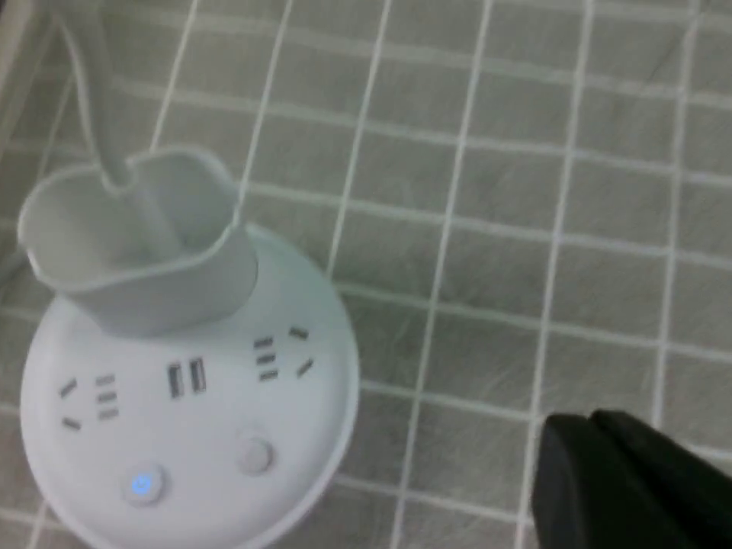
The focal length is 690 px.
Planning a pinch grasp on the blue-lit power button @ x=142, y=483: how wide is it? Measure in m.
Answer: Around 0.016 metres.
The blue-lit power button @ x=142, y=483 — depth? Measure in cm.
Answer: Around 26.0 centimetres.
